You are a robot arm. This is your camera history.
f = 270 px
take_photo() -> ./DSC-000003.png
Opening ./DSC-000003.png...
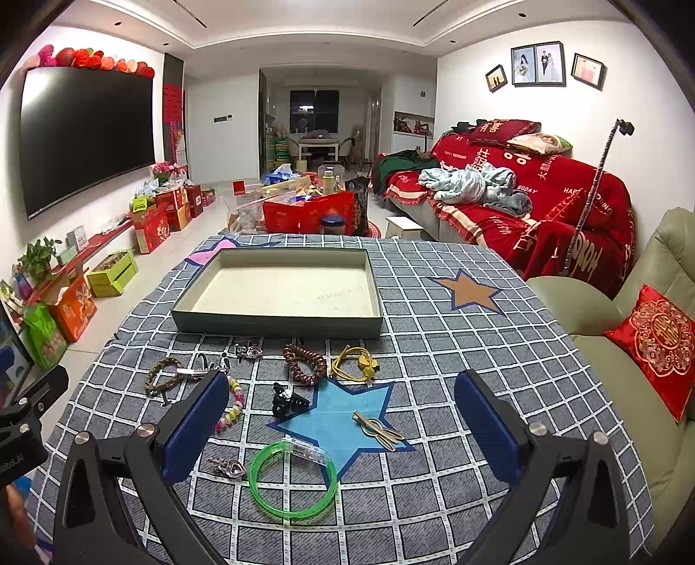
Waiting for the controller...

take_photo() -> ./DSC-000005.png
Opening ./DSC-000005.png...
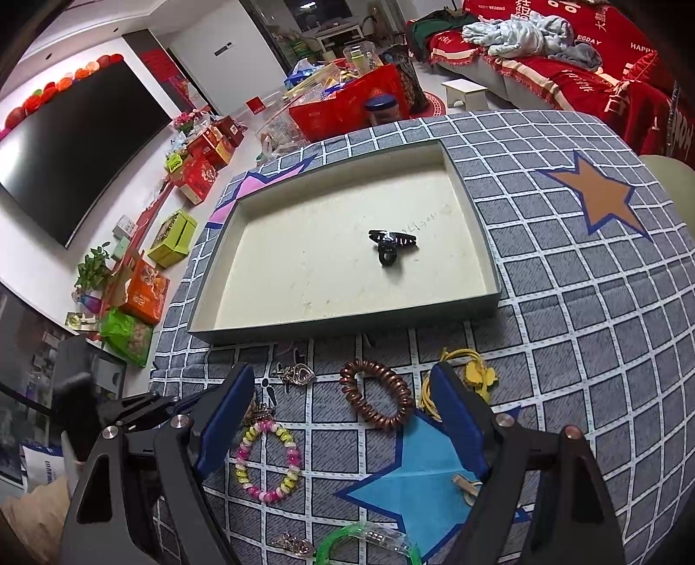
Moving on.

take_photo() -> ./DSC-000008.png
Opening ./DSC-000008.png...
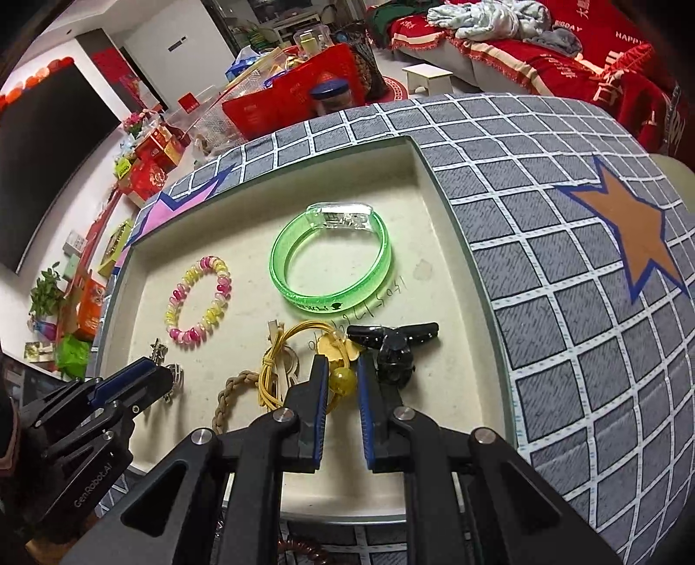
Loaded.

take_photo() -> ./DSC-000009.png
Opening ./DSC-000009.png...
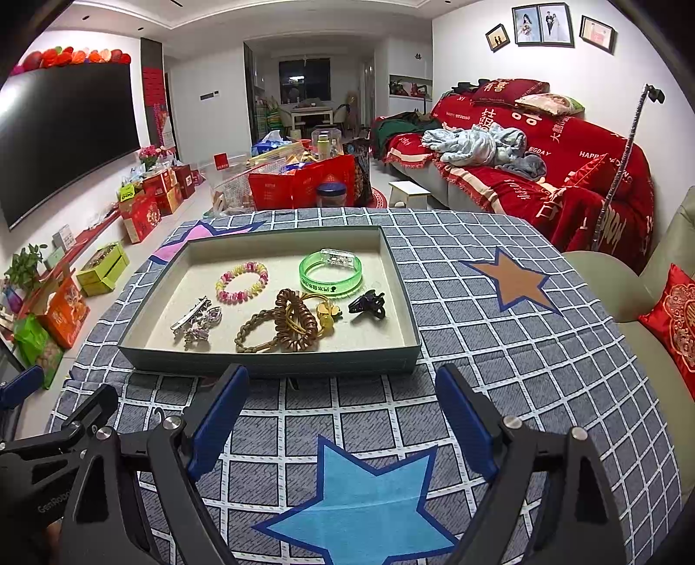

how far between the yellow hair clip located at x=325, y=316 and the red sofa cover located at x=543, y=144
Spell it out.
One hundred eighty-two centimetres.
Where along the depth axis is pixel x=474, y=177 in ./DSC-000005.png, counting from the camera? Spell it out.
Twenty-five centimetres.
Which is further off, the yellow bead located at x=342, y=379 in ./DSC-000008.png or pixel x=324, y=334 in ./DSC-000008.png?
Pixel x=324, y=334 in ./DSC-000008.png.
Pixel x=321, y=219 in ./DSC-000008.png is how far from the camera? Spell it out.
Seventeen centimetres.
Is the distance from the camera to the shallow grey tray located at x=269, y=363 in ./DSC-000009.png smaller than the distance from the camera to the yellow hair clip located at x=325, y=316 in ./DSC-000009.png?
Yes.
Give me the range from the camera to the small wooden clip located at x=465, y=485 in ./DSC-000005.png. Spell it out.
Thirteen centimetres.
